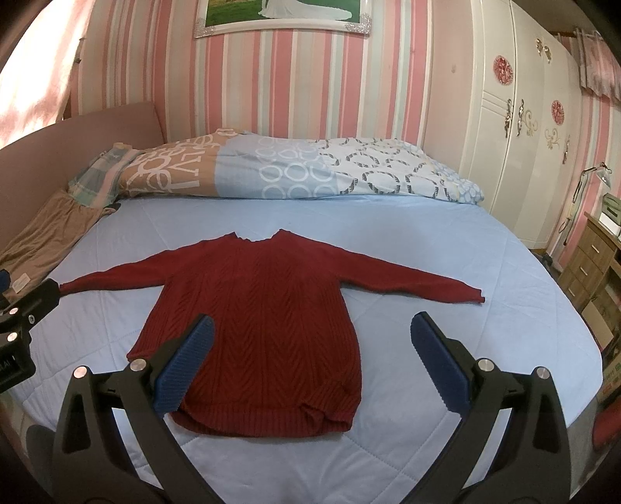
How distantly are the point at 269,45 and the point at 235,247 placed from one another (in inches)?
64.50

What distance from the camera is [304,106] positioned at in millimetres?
1584

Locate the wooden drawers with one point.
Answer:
(590, 256)

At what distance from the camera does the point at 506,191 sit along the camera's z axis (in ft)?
4.263

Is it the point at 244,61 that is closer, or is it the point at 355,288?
the point at 355,288

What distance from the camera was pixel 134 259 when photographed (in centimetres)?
56.6

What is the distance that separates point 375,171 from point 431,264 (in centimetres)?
53.7

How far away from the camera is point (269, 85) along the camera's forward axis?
1.478 m

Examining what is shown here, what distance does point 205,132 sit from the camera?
1647 mm

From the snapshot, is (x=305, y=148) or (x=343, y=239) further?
(x=305, y=148)

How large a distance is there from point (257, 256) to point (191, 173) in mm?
576

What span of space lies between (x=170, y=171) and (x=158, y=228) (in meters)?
0.326

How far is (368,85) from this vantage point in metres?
1.487

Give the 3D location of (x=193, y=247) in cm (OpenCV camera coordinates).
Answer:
(-33.3, 0.2, 62.9)

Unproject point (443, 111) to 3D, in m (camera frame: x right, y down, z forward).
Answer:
(0.966, -0.983, 1.334)

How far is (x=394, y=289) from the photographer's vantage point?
1.704ft

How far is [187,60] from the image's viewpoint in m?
1.276

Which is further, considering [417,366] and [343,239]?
[343,239]
